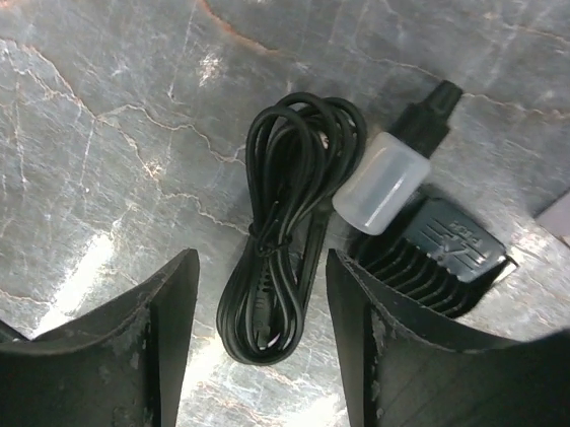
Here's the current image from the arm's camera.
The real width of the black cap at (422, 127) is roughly 1.3 cm.
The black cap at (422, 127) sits 12.6 cm from the camera.
